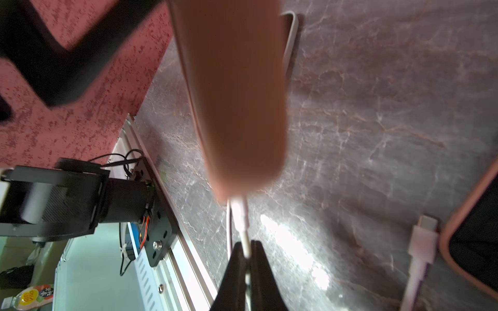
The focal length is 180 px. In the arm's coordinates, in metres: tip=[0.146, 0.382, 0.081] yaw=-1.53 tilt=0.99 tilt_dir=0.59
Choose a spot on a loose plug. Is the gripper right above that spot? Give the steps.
Loose plug: at (422, 234)
Going straight down, the gripper lands at: (298, 240)
Error right in the image ≈ 0.076 m
Error up in the image ≈ 0.009 m
Image right, in the arm's axes = (cos(yaw), sin(yaw)) = (cos(-1.53), sin(-1.53)) = (0.041, -0.999)
Image up, in the arm's axes = (-sin(yaw), cos(yaw)) = (0.999, 0.041)
Move = error right × image right + error up × image up = 0.076 × (0.041, -0.999) + 0.009 × (0.999, 0.041) = (0.012, -0.076) m
Goal = tip + move = (0.146, 0.382) + (0.012, -0.076) = (0.158, 0.306) m
Length of the move = √(0.012² + (-0.076)²) = 0.077 m
Lined up (within 0.02 m)? 0.077 ≥ 0.02, so no
